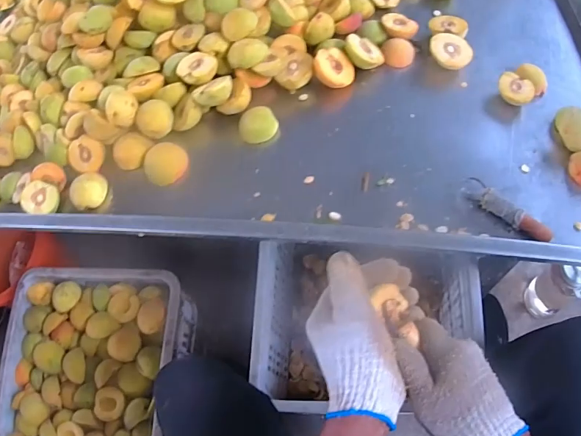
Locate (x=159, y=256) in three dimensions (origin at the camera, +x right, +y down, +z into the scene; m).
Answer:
(-0.308, 0.089, 1.034)

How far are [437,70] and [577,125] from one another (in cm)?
25.0

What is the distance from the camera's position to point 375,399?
328 mm

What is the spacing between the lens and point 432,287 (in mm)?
954

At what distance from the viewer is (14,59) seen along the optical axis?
34.65 inches

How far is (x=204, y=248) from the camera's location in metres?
1.04

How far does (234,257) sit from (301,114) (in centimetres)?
44.5

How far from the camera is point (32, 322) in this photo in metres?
0.78

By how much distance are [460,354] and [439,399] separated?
42mm

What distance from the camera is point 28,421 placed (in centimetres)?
67.0

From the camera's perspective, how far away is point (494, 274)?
2.271ft

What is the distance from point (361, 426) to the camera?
324mm

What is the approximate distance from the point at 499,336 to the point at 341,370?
0.68m

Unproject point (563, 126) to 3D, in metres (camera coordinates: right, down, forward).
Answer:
(0.432, -0.157, 0.615)

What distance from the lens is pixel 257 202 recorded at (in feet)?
2.10

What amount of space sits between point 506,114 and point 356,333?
50.7 centimetres

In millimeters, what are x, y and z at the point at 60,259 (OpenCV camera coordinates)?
(-508, 82, 907)
